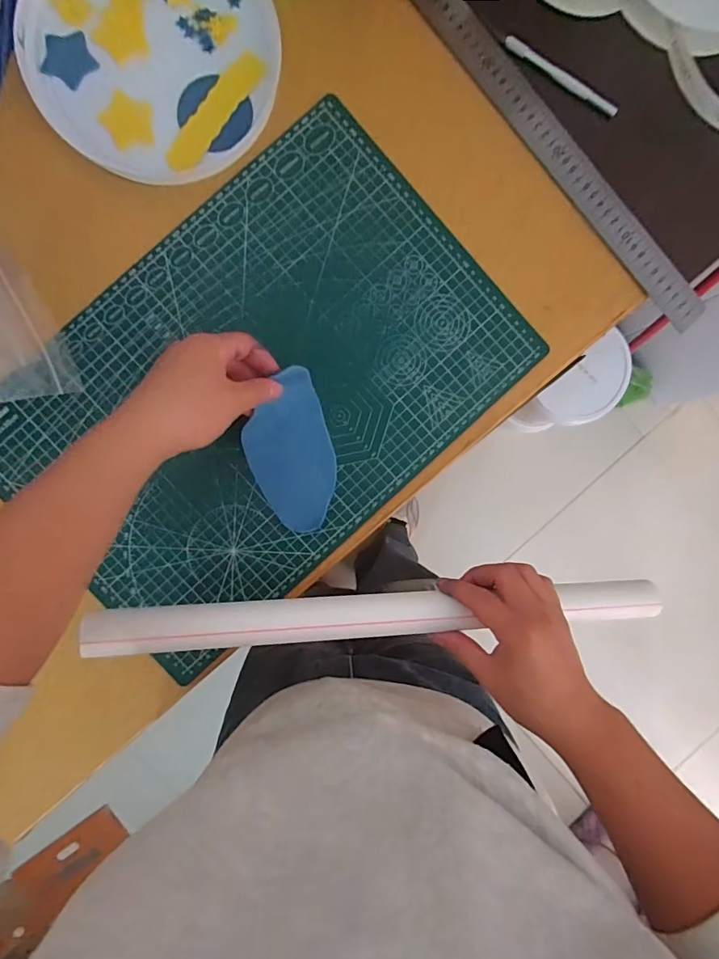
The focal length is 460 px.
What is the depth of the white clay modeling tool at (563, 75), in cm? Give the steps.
Edge pixels: (503, 38), (616, 114)
Real size across the view ≈ 12.3 cm
Size in pixels = √((616 − 503)² + (114 − 38)²) = 136 px
Distance = focal length × real size / size in pixels = 460 × 12.3 / 136 = 41.6 cm
